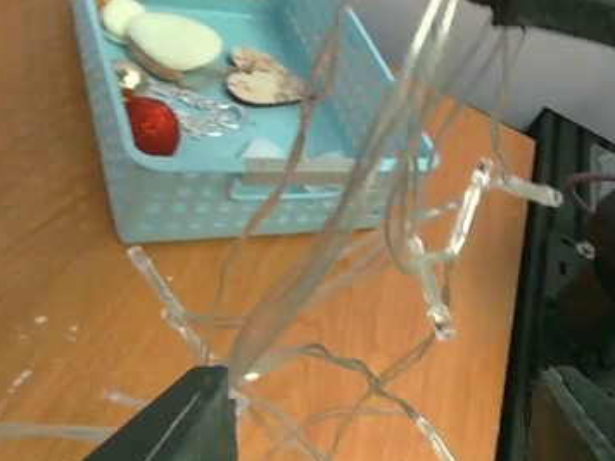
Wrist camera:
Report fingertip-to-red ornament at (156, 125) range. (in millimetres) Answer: 377 mm
